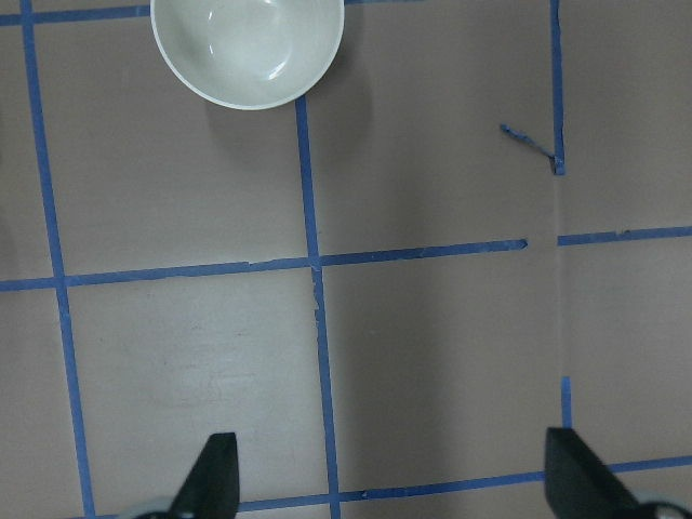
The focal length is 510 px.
Q1. Less than 800 millimetres from the camera: is that where pixel (494, 34) is? True or false?
A1. true

Q2. 300 millimetres — is pixel (237, 489) closer than that to the camera? True or false?
A2. true

Q3. How far away does pixel (612, 131) sit from the point where this was shot? Give it in millimeters. Roughly is fine.
A3. 474 millimetres

Q4. What is the range offset of pixel (441, 483) behind pixel (38, 20)? Give it in millimeters. Roughly is fine.
A4. 79 millimetres

Q5. Tell me the distance between the camera and pixel (636, 477). Give it in millimeters. Roughly is fine.
A5. 523 millimetres

